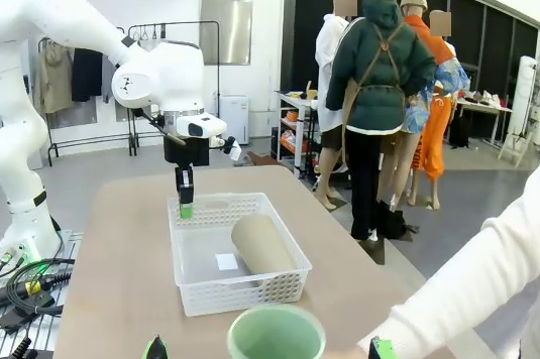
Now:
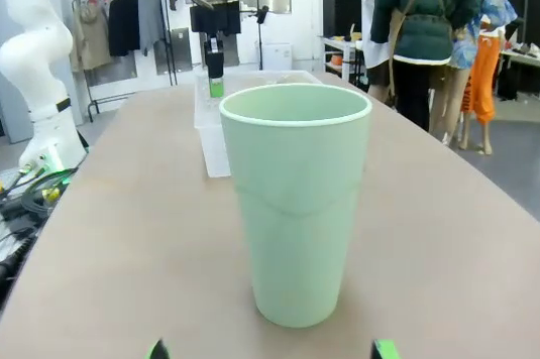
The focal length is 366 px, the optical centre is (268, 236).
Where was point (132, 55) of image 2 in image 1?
[93, 101]
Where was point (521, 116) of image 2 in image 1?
[471, 164]
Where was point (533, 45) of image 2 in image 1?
[486, 93]
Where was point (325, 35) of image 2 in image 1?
[282, 90]
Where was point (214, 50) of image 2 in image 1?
[185, 184]
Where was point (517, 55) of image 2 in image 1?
[469, 104]
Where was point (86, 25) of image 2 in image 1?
[50, 68]
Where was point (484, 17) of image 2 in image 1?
[438, 83]
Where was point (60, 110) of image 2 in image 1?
[36, 204]
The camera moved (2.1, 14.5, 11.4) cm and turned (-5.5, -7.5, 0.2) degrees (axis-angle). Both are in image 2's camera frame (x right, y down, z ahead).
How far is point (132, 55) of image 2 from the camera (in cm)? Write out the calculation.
Match in image 1: (93, 101)
Lens distortion: too large to triangulate
Estimated depth ≈ 336.7 cm
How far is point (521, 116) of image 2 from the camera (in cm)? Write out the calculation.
Match in image 1: (471, 164)
Lens distortion: too large to triangulate
Estimated depth ≈ 321.4 cm
